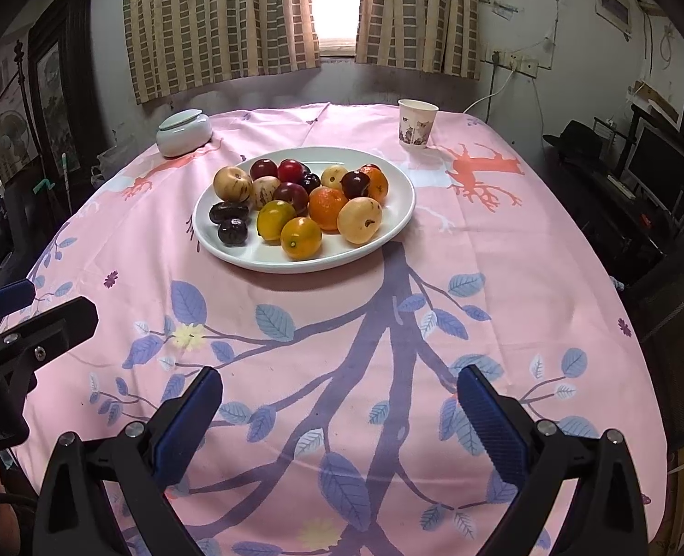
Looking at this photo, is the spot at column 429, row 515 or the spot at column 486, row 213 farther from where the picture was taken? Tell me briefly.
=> The spot at column 486, row 213 sits farther back.
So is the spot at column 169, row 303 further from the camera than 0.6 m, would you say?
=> No
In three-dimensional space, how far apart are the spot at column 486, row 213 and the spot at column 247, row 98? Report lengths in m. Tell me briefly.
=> That's roughly 1.194 m.
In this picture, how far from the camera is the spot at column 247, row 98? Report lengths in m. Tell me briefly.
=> Estimated at 1.046 m.
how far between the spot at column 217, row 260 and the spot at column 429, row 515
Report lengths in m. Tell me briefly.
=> The distance is about 0.288 m.
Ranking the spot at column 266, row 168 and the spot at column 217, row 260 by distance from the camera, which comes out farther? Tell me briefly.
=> The spot at column 266, row 168 is farther.
